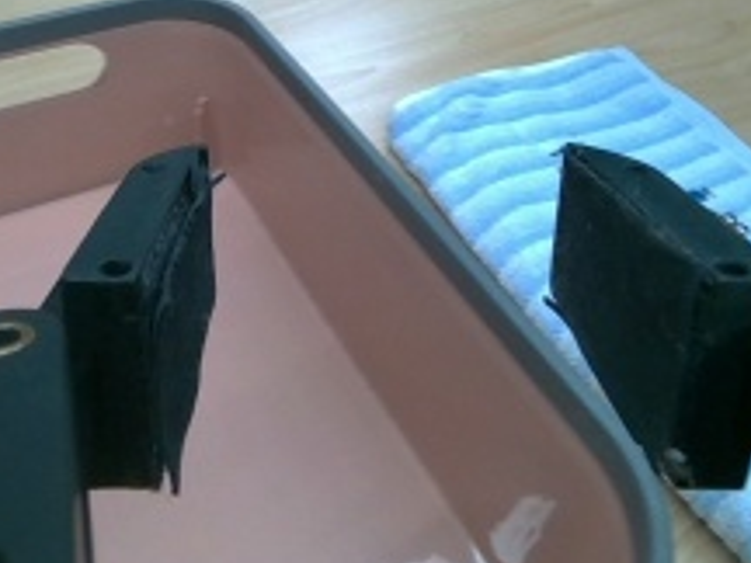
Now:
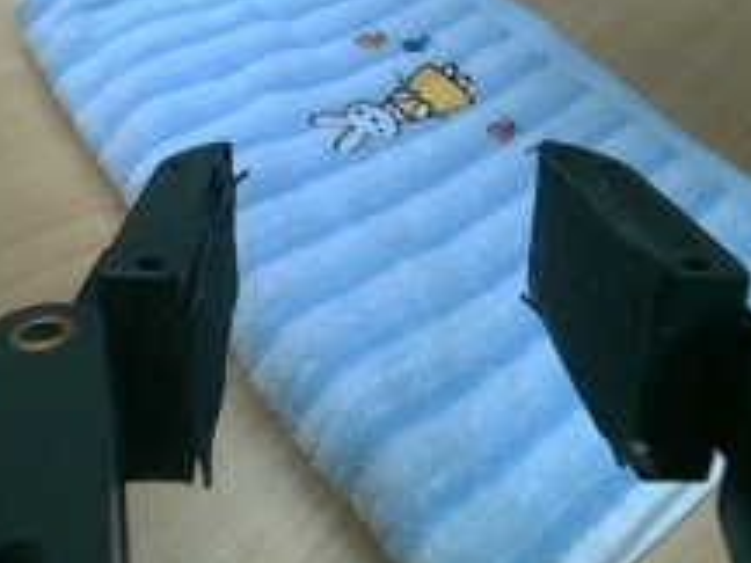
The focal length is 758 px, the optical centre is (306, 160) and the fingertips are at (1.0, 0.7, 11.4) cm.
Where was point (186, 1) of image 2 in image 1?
[518, 134]
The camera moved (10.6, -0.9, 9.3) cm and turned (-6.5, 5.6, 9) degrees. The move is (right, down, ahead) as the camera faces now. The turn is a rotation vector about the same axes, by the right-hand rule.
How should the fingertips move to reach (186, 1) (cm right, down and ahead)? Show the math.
Same point in image 1: (518, 134)
Lens distortion: small
Without the rotation = (518, 134) rotated by (6.5, -5.6, -9) degrees = (429, 22)
Disparity in x = 429 − 186 = 243 px
Pixels from centre = 429 − 306 = 123 px
Depth = (focal length × move right − pixels from centre × move ahead) / disparity = (758 × 10.6 − 123 × 9.3) / 243 = (8034.8 − 1143.9) / 243 = 6890.9 / 243 = 28.4 cm
Right of the camera = (x − centre x) × depth / focal length = (186 − 306) × 28.4 / 758 = -4.5 cm
Down from the camera = (y − centre y) × depth / focal length = (1 − 160) × 28.4 / 758 = -6.0 cm
From the fingertips = (right, down, depth) − fingertips = (-4.5, -6.0, 28.4) − (1.0, 0.7, 11.4) = (-5.5, -6.7, 17.0) cm
Between the fingers? no
